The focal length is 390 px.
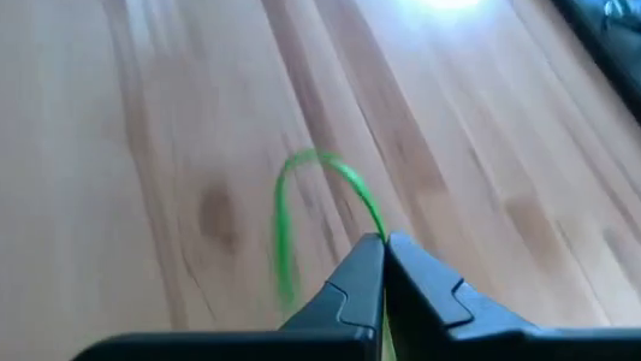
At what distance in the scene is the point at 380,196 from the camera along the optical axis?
0.239m

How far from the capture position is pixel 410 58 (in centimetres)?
31.9

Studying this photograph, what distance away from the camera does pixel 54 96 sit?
7.83 inches

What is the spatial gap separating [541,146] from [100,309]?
0.335m

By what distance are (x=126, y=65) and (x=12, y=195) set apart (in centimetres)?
8.8

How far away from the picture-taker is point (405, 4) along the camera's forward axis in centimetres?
35.7

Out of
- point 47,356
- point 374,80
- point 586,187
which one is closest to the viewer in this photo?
point 47,356

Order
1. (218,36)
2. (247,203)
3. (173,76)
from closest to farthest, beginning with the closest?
(247,203) → (173,76) → (218,36)

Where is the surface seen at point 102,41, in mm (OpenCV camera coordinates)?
(-119, -77, 224)

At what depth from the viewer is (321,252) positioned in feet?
0.681

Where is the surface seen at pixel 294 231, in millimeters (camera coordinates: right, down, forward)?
(-13, 27, 208)

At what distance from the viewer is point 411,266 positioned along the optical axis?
3.16 inches

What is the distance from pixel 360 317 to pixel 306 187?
164 mm

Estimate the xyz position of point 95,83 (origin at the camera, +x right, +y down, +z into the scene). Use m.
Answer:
(-0.115, -0.050, 0.210)

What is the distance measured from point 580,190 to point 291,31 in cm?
27.0

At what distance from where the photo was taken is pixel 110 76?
0.215m

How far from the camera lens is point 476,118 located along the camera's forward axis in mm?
312

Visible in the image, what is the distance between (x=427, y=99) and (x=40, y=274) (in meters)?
0.260

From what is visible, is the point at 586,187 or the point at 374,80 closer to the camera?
the point at 374,80

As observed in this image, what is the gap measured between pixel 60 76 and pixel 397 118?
0.199m

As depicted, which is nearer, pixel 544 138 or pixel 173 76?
pixel 173 76

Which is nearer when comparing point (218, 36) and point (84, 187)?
point (84, 187)

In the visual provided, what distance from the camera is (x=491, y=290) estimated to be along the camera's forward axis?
9.18 inches
